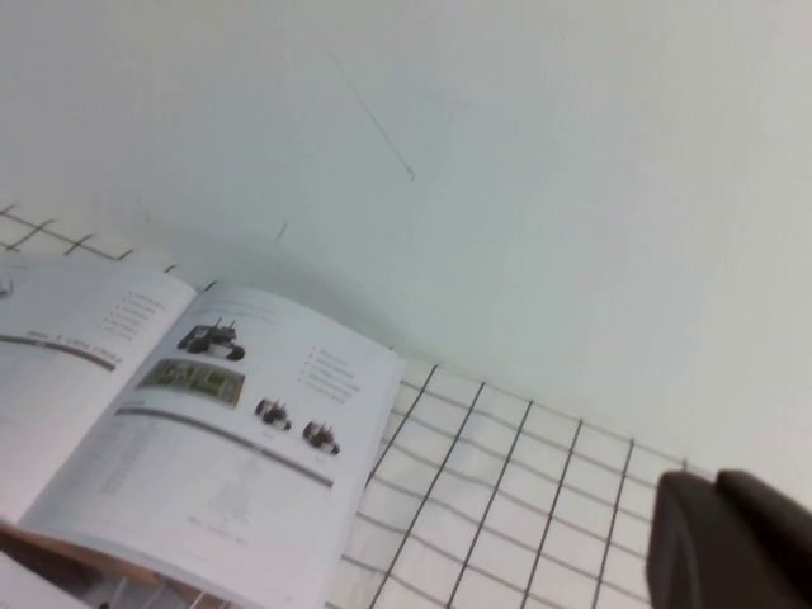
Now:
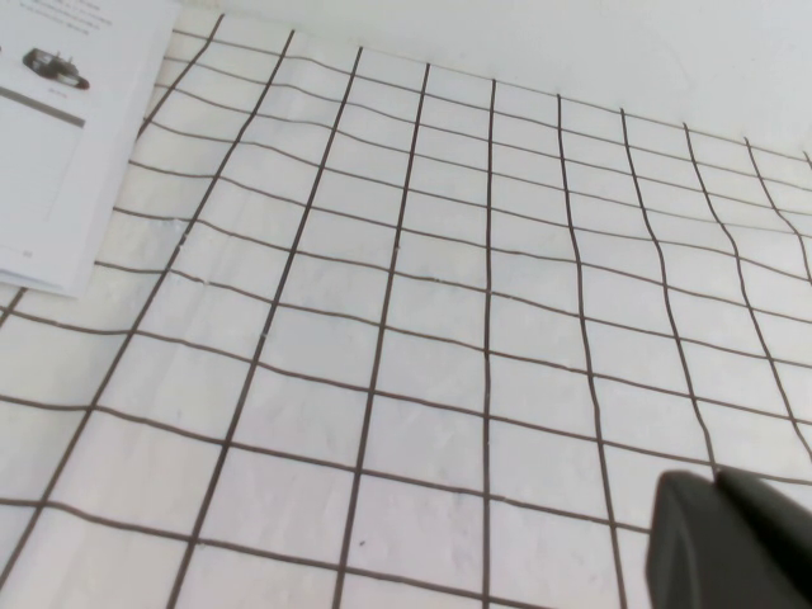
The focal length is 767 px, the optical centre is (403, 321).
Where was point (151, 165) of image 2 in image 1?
[369, 516]
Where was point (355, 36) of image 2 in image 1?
[530, 392]
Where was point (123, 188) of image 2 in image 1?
[350, 537]
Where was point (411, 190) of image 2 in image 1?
[543, 555]
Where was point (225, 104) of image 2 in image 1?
[424, 458]
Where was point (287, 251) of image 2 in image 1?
[444, 606]
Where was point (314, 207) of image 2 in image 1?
[468, 566]
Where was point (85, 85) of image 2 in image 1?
[337, 450]
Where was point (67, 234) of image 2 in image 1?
[311, 581]
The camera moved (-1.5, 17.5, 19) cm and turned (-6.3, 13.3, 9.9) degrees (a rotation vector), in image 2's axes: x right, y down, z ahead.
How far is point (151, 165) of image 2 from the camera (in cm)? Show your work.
Same point in image 1: (369, 516)
Lens distortion: small
Corrected for the turn = (369, 516) rotated by (6.3, -13.3, -9.9) degrees = (217, 452)
Disparity in y = 452 − 165 = 287 px
Pixels from centre = 452 − 321 = 131 px
Depth = (focal length × move down − pixels from centre × move ahead) / disparity = (767 × 17.5 − 131 × 19) / 287 = (13422.5 − 2489) / 287 = 10933.5 / 287 = 38.1 cm
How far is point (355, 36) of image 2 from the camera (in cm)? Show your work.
Same point in image 1: (530, 392)
Lens distortion: small
Corrected for the turn = (530, 392) rotated by (6.3, -13.3, -9.9) degrees = (354, 300)
Disparity in y = 300 − 36 = 264 px
Pixels from centre = 300 − 321 = -21 px
Depth = (focal length × move down − pixels from centre × move ahead) / disparity = (767 × 17.5 − (-21) × 19) / 264 = (13422.5 − (-399)) / 264 = 13821.5 / 264 = 52.4 cm
